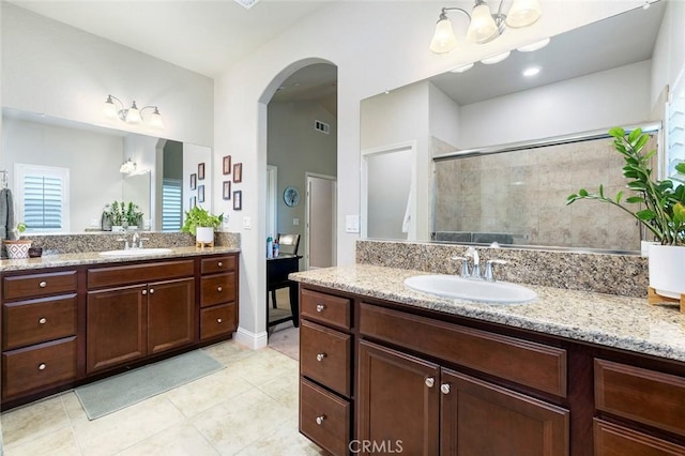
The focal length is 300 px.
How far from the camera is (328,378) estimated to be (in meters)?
1.43

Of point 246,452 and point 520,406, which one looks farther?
point 246,452

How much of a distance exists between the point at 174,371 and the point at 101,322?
0.64 metres

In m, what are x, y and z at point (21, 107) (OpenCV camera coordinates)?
(-2.37, -0.89, 2.24)

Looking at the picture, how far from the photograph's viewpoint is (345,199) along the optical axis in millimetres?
2152

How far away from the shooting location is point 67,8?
87.7 inches

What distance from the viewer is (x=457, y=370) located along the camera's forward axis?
40.6 inches

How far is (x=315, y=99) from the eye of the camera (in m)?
5.64

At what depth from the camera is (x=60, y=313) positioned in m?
1.98

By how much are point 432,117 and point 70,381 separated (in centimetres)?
291

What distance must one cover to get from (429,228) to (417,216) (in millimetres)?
104

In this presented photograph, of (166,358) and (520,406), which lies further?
(166,358)

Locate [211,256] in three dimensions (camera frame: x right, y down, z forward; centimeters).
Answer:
(-121, 26, 279)

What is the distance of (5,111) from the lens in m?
2.19

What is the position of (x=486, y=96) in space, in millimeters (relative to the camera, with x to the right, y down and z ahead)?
(736, -671, 1548)

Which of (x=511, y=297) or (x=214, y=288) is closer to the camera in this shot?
(x=511, y=297)

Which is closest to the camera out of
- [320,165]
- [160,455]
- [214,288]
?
[160,455]

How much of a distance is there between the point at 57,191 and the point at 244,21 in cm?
203

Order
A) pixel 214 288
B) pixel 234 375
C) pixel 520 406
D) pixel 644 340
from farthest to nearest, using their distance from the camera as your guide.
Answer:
pixel 214 288 > pixel 234 375 > pixel 520 406 > pixel 644 340

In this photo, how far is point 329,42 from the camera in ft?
7.33

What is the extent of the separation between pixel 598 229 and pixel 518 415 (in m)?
0.84

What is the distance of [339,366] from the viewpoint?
1.38 meters

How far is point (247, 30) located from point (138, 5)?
768mm
